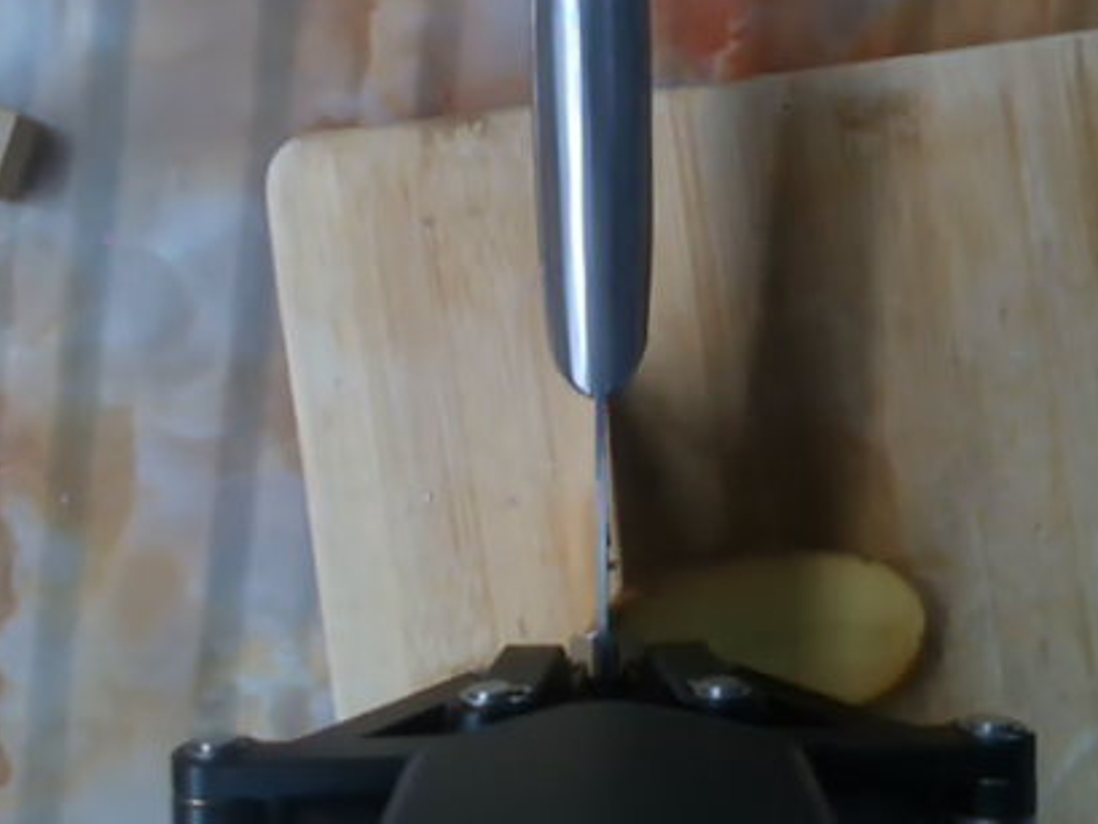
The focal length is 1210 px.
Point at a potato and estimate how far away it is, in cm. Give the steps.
Location: (812, 618)
Opposite edges: (674, 577), (919, 649)
Span in the image = √((919 − 674)² + (649 − 577)²) = 255 px
Real span ≈ 6.0 cm
Depth = focal length × real span / span in the image = 1210 × 6.0 / 255 = 28.5 cm
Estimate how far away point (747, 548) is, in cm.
28.7
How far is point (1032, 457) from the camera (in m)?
0.29
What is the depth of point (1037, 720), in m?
0.29
